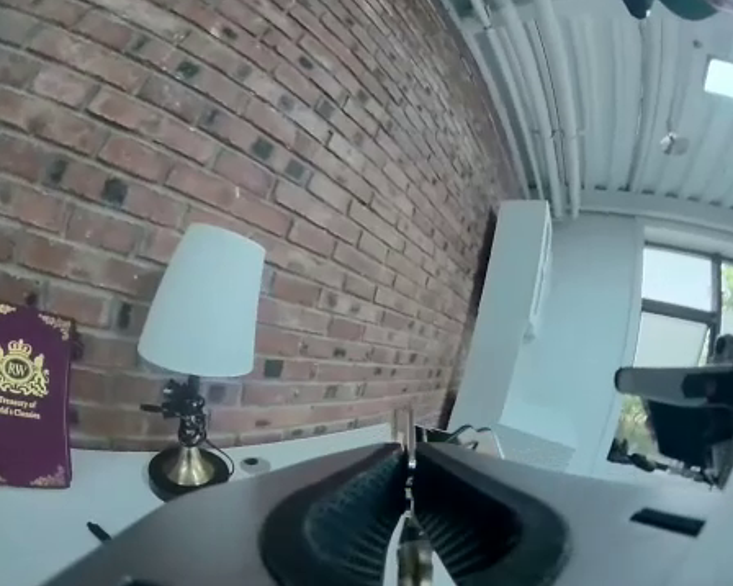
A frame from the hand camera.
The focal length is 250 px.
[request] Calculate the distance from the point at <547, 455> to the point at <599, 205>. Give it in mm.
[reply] 2282
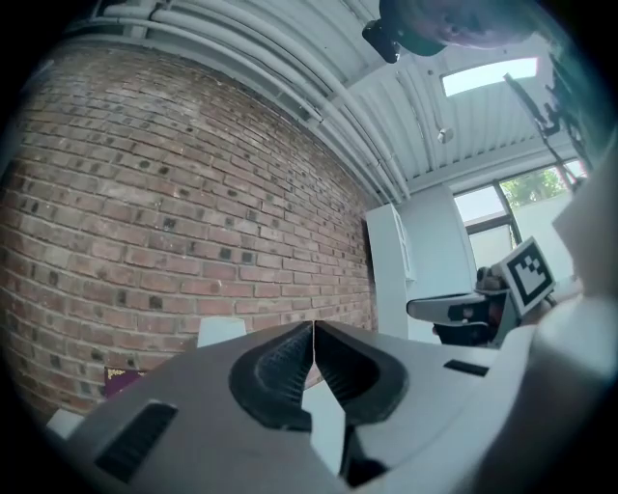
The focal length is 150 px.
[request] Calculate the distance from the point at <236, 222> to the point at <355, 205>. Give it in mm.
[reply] 1163
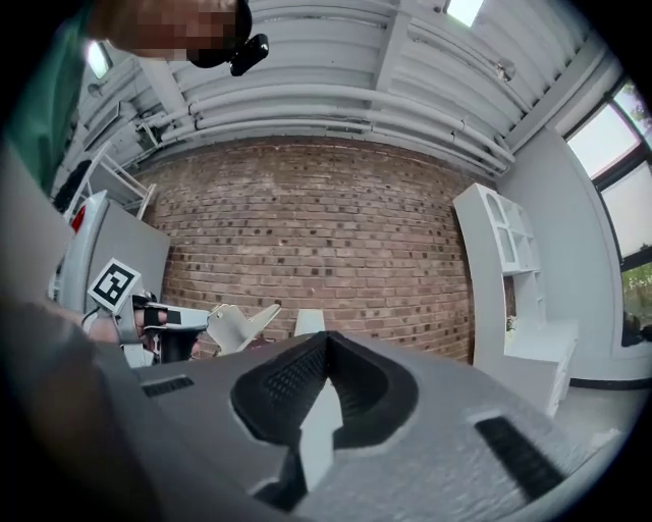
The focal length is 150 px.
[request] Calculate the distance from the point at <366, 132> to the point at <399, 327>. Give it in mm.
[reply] 1634
